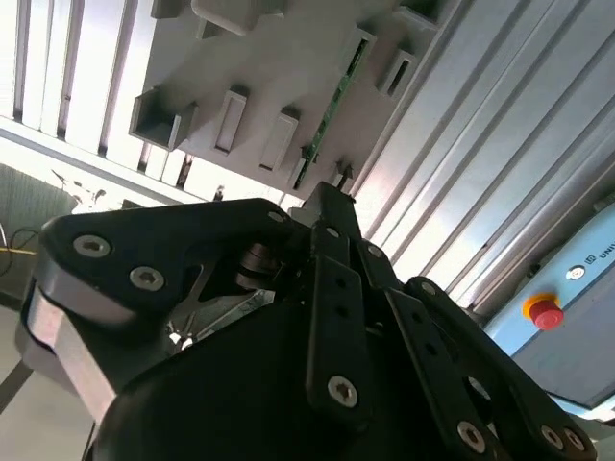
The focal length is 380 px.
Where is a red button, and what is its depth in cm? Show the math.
Position in the image: (548, 316)
Opposite edges: (540, 301), (553, 327)
Span in the image = sqrt((553 - 540)^2 + (327 - 301)^2) = 29 px
True span: about 3.0 cm
Depth = focal length * true span / span in the image = 380 * 3.0 / 29 = 39.3 cm
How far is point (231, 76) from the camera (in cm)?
31.9
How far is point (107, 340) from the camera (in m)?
0.071
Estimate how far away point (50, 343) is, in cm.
7.8
